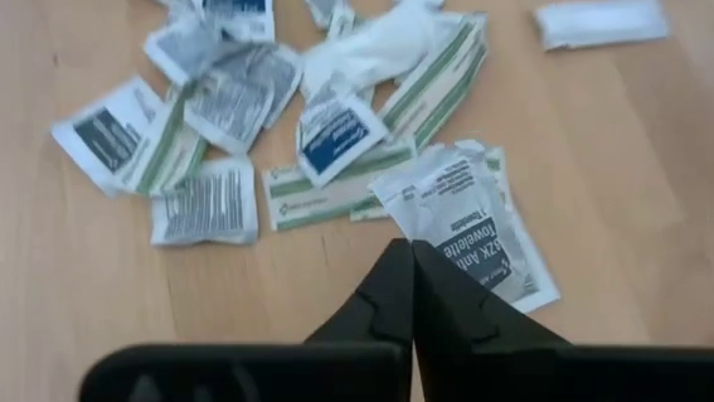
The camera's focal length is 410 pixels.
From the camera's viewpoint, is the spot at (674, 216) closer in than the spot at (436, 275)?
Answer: no
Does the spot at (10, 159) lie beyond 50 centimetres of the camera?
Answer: no
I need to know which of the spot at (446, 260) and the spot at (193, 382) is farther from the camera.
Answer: spot at (446, 260)
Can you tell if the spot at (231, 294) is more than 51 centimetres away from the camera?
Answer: no
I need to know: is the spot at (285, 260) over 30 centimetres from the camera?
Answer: no
